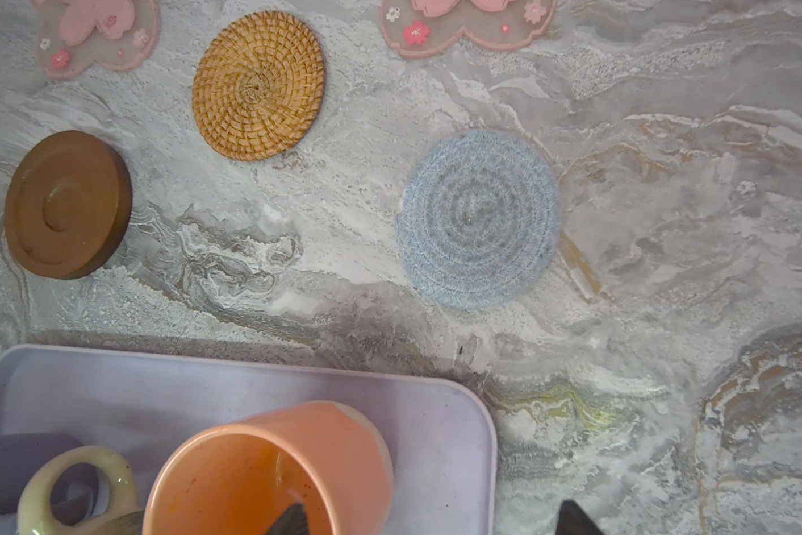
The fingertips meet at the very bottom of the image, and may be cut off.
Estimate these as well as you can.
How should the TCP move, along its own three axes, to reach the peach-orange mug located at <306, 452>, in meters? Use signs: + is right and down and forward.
[-0.050, 0.033, 0.054]

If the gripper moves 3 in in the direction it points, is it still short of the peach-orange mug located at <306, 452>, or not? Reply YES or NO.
NO

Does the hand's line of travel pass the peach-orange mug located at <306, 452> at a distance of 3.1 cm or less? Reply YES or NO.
NO

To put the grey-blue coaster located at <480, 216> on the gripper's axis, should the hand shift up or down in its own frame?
up

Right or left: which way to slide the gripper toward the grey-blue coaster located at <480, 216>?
right

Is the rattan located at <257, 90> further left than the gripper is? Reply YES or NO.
YES

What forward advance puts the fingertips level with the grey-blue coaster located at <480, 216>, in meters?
0.181

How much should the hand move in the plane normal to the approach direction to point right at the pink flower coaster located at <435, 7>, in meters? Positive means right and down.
[0.003, -0.143]

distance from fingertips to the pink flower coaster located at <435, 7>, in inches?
11.8

